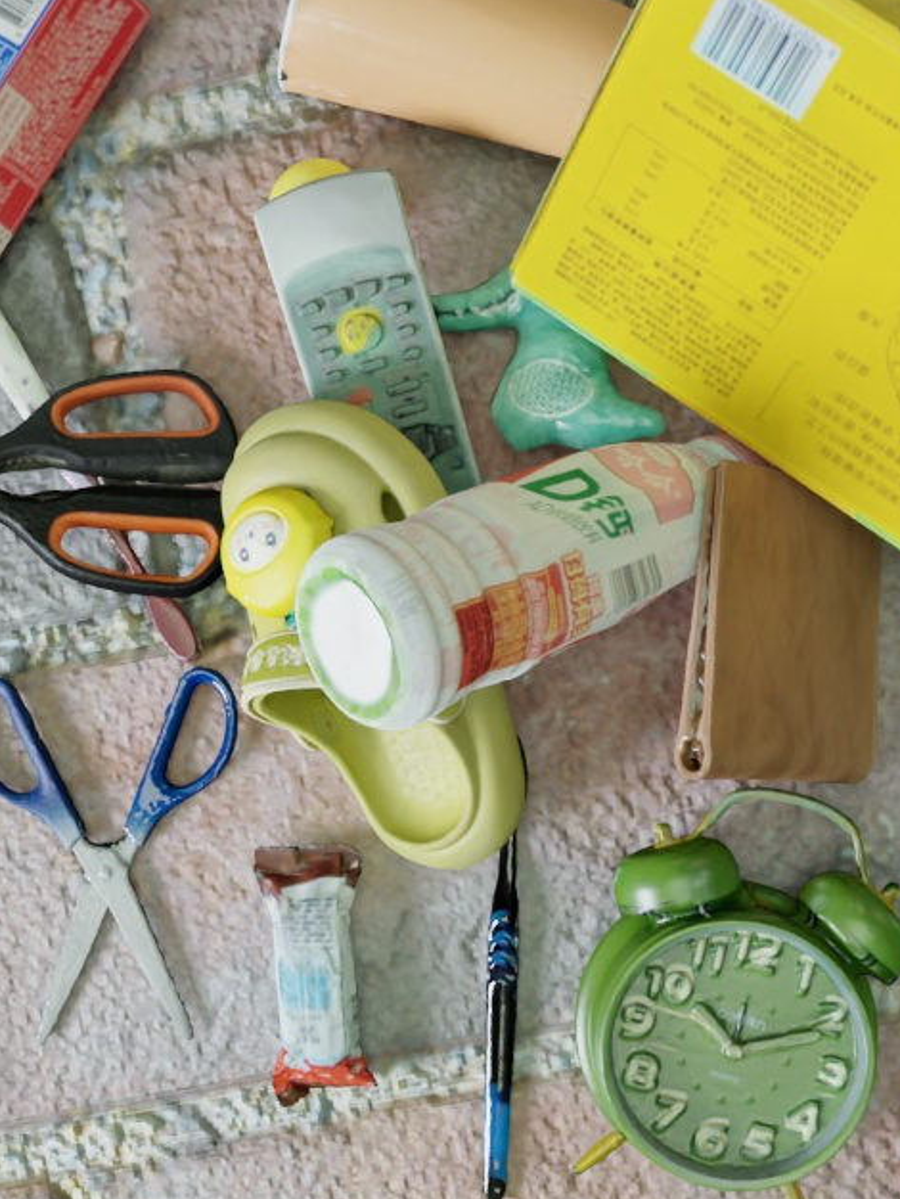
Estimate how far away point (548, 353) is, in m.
0.669
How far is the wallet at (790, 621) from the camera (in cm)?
65.1
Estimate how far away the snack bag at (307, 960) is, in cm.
70.0
